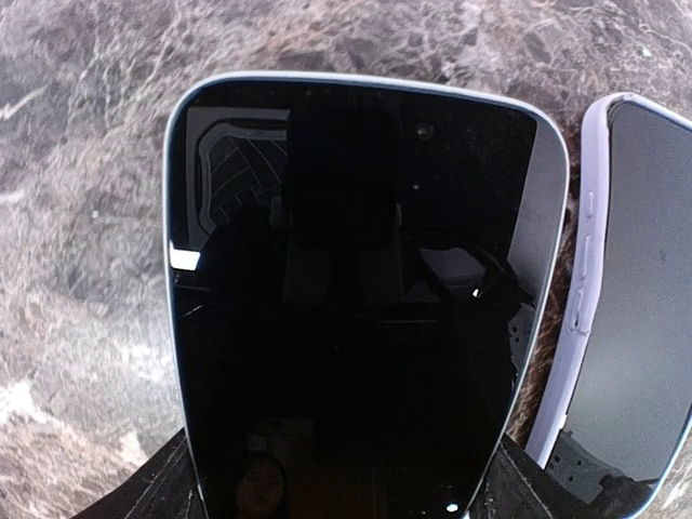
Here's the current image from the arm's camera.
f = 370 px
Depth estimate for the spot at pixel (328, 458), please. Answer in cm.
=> 8
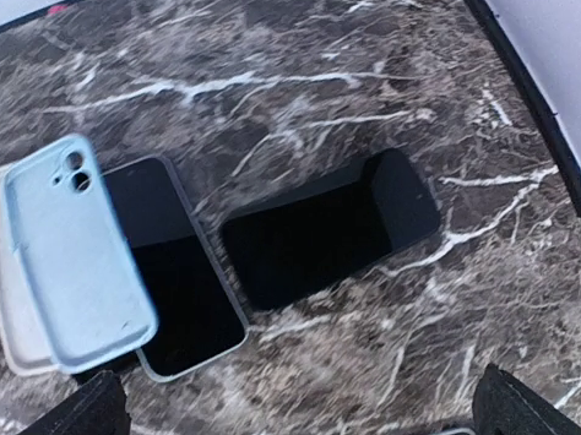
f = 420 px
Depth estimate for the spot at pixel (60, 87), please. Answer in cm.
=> 31
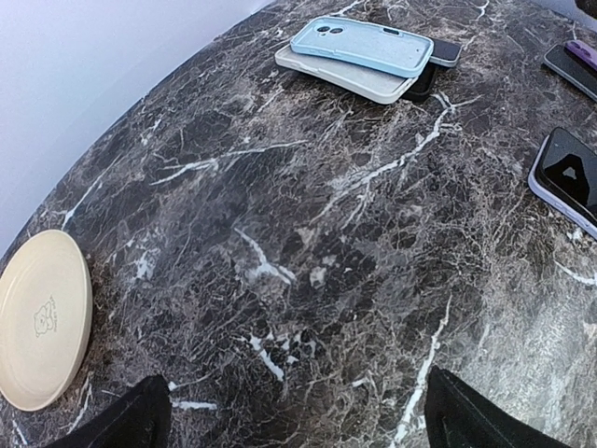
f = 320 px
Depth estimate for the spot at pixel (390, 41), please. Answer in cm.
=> 30
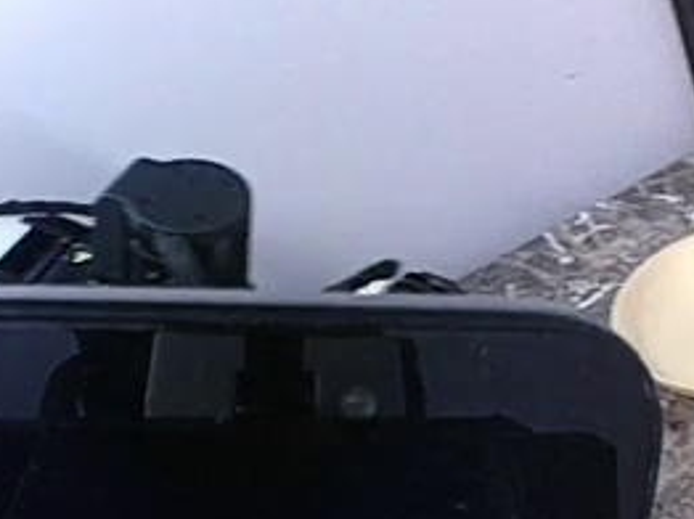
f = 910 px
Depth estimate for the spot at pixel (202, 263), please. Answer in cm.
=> 38
